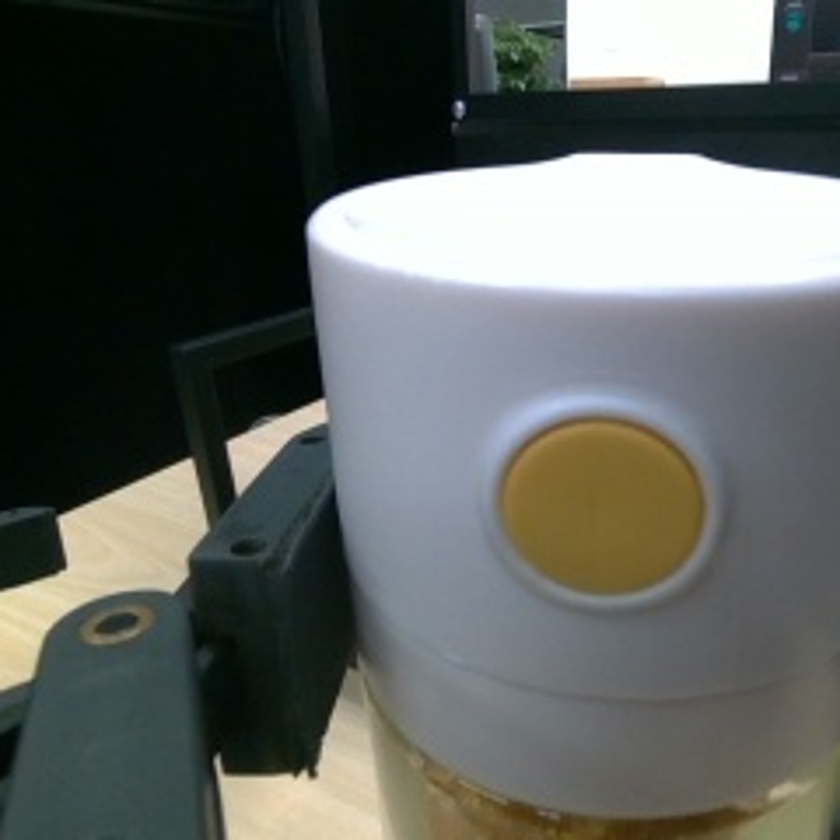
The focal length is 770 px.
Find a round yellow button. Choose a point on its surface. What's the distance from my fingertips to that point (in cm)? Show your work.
Where the fingertips would meet: pixel (595, 464), depth ≈ 11.2 cm
Round yellow button: pixel (603, 505), depth ≈ 5.3 cm
Ahead = object depth − fingertip depth = 5.3 − 11.2 = -5.9 cm
Right of the fingertips ≈ -0.4 cm
Down from the fingertips ≈ -0.1 cm
Straight-line distance = √(ahead² + right² + down²) = √((-5.9)² + (-0.4)² + (-0.1)²) = 5.9 cm
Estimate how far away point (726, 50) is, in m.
3.424
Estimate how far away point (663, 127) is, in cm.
34.7
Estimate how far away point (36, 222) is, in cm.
114.6
